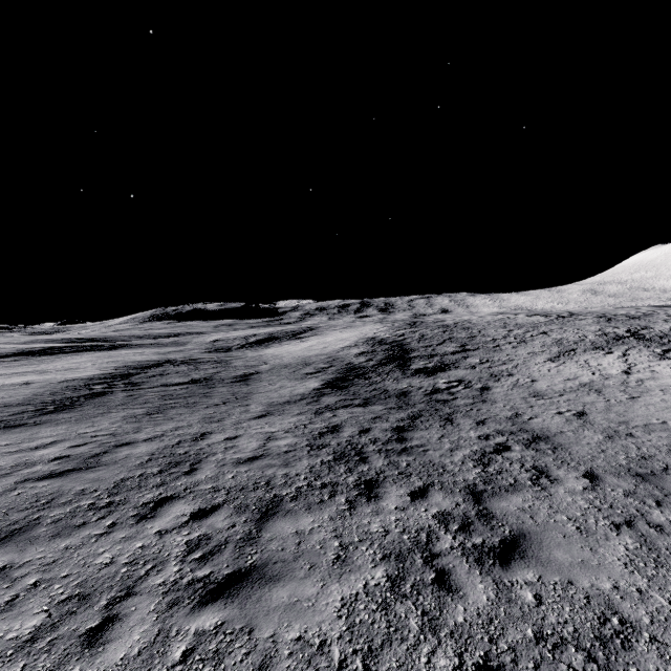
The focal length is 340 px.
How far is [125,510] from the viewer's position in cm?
619

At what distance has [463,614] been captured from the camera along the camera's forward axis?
13.0 ft

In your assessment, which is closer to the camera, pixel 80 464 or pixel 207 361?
pixel 80 464

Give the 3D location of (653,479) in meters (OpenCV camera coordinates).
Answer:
(7.03, 3.18, 7.41)

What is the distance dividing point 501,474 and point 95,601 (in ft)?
25.1

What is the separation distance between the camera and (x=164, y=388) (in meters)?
16.9

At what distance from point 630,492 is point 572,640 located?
4.71 metres

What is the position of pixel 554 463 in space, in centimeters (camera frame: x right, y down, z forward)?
(537, 315, 823)

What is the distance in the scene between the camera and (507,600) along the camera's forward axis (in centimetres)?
416

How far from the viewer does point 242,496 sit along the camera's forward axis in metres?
6.64

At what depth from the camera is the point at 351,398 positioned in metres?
15.2

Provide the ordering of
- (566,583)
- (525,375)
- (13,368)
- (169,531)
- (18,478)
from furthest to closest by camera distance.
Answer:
(13,368) → (525,375) → (18,478) → (169,531) → (566,583)

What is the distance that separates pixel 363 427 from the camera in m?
11.2

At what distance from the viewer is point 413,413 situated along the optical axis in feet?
42.4

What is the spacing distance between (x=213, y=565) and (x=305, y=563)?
1.30 meters

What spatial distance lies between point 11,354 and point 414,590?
43271 mm

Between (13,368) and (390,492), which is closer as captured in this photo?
(390,492)

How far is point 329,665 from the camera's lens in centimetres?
336

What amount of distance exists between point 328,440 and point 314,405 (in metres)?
4.37

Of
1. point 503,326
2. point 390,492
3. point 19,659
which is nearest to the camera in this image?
point 19,659

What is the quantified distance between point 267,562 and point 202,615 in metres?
1.06

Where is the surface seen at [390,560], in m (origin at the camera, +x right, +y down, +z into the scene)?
(0.80, 3.26, 4.86)
